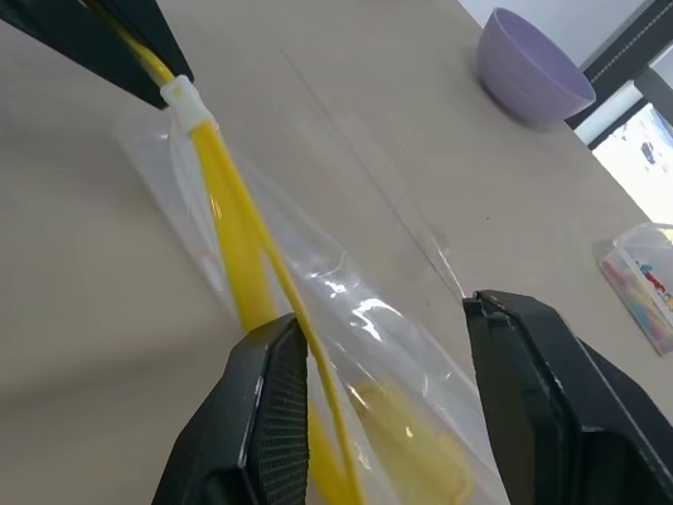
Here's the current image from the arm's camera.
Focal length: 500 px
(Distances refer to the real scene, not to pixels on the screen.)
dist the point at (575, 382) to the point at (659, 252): 16.0 inches
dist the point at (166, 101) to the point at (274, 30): 9.0 inches
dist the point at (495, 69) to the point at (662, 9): 14.7 inches
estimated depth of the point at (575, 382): 2.5 inches
